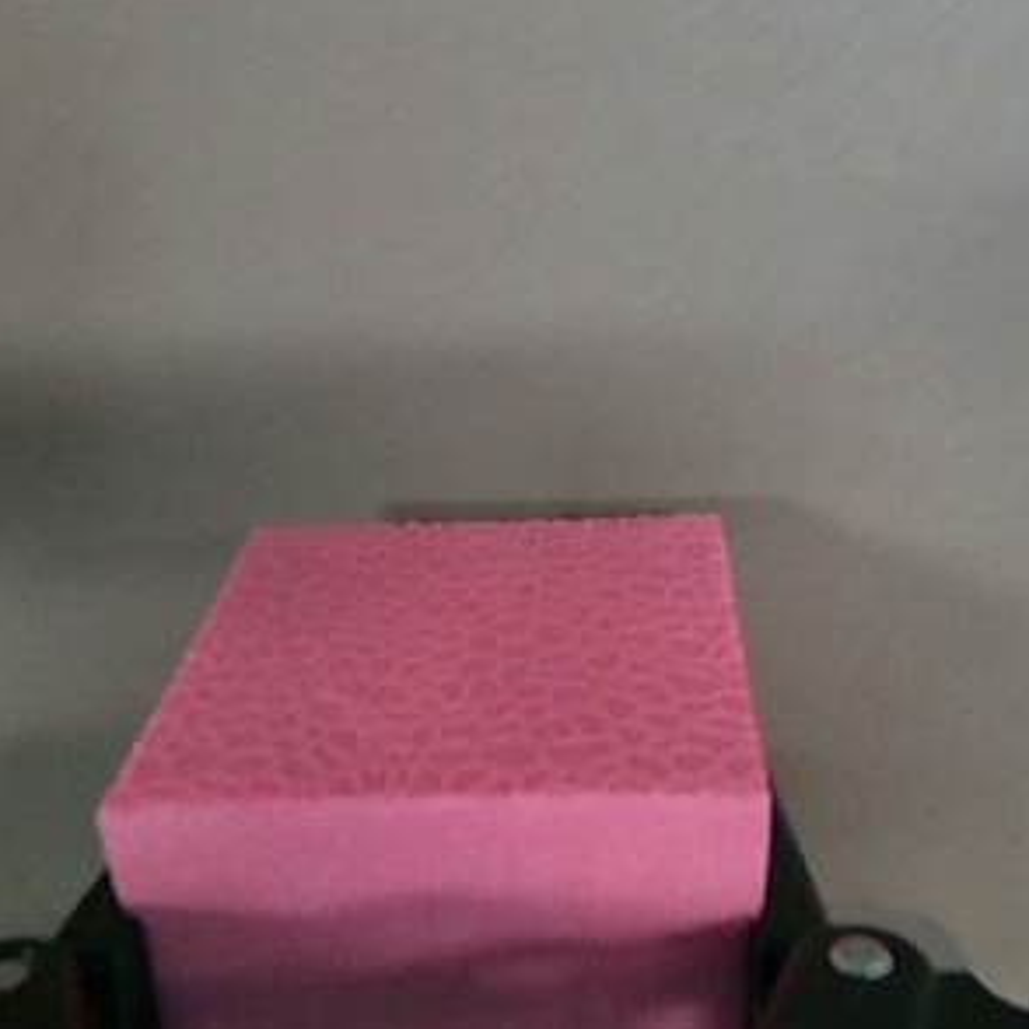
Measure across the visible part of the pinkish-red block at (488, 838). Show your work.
Actual size ≈ 5.7 cm
Edge pixels: (103, 838), (764, 838)
Apparent size = 764 - 103 = 661 px
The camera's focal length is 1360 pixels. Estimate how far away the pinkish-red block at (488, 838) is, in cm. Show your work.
Depth = focal length · actual size / apparent size = 1360 · 5.7 / 661 = 11.7 cm
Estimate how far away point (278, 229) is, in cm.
19.2
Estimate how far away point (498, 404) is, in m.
0.19
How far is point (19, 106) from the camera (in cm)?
19.5
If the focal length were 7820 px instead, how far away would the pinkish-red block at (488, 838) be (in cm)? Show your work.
Depth = focal length · actual size / apparent size = 7820 · 5.7 / 661 = 67.4 cm
